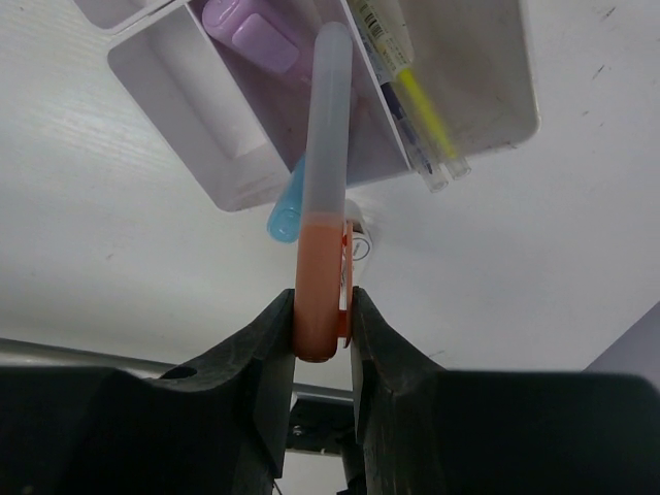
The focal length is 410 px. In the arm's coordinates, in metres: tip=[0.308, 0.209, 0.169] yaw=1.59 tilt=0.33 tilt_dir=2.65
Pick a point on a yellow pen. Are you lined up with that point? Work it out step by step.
Yellow pen: pixel (378, 33)
Going straight down, the gripper lands at: (323, 296)
Gap right in the picture ≈ 0.038 m
Gap up in the picture ≈ 0.078 m
Picture right, in the arm's axes = (cos(yaw), sin(yaw)) = (cos(1.59), sin(1.59)) = (-0.019, 1.000)
Picture up, in the arm's axes = (-sin(yaw), cos(yaw)) = (-1.000, -0.019)
Move = gap right · picture right + gap up · picture up = 0.038 · (-0.019, 1.000) + 0.078 · (-1.000, -0.019) = (-0.079, 0.037) m
Goal = tip + move = (0.308, 0.209) + (-0.079, 0.037) = (0.229, 0.246) m
Length of the move = √((-0.079)² + 0.037²) = 0.087 m
Lined up (within 0.02 m)? 0.087 ≥ 0.02, so no
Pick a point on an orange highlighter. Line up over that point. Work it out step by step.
Orange highlighter: pixel (317, 319)
Going straight down, the gripper lands at: (323, 296)
Gap right in the picture ≈ -0.005 m
Gap up in the picture ≈ 0.012 m, ignoring height (the point only appears below the landing spot because of the viewpoint)
Picture right, in the arm's axes = (cos(yaw), sin(yaw)) = (cos(1.59), sin(1.59)) = (-0.019, 1.000)
Picture up, in the arm's axes = (-sin(yaw), cos(yaw)) = (-1.000, -0.019)
Move = gap right · picture right + gap up · picture up = -0.005 · (-0.019, 1.000) + 0.012 · (-1.000, -0.019) = (-0.012, -0.005) m
Goal = tip + move = (0.308, 0.209) + (-0.012, -0.005) = (0.296, 0.204) m
Length of the move = √((-0.012)² + (-0.005)²) = 0.013 m
Lined up before moving (within 0.02 m)? 0.013 < 0.02, so yes
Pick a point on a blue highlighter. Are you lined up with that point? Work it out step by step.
Blue highlighter: pixel (283, 227)
Going straight down, the gripper lands at: (323, 296)
Gap right in the picture ≈ -0.013 m
Gap up in the picture ≈ 0.019 m
Picture right, in the arm's axes = (cos(yaw), sin(yaw)) = (cos(1.59), sin(1.59)) = (-0.019, 1.000)
Picture up, in the arm's axes = (-sin(yaw), cos(yaw)) = (-1.000, -0.019)
Move = gap right · picture right + gap up · picture up = -0.013 · (-0.019, 1.000) + 0.019 · (-1.000, -0.019) = (-0.019, -0.013) m
Goal = tip + move = (0.308, 0.209) + (-0.019, -0.013) = (0.289, 0.196) m
Length of the move = √((-0.019)² + (-0.013)²) = 0.023 m
Lined up (within 0.02 m)? 0.023 ≥ 0.02, so no
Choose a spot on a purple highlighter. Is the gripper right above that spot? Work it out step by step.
Purple highlighter: pixel (249, 26)
Going straight down, the gripper lands at: (323, 296)
Gap right in the picture ≈ -0.018 m
Gap up in the picture ≈ 0.084 m
Picture right, in the arm's axes = (cos(yaw), sin(yaw)) = (cos(1.59), sin(1.59)) = (-0.019, 1.000)
Picture up, in the arm's axes = (-sin(yaw), cos(yaw)) = (-1.000, -0.019)
Move = gap right · picture right + gap up · picture up = -0.018 · (-0.019, 1.000) + 0.084 · (-1.000, -0.019) = (-0.084, -0.020) m
Goal = tip + move = (0.308, 0.209) + (-0.084, -0.020) = (0.224, 0.189) m
Length of the move = √((-0.084)² + (-0.020)²) = 0.086 m
Lined up (within 0.02 m)? 0.086 ≥ 0.02, so no
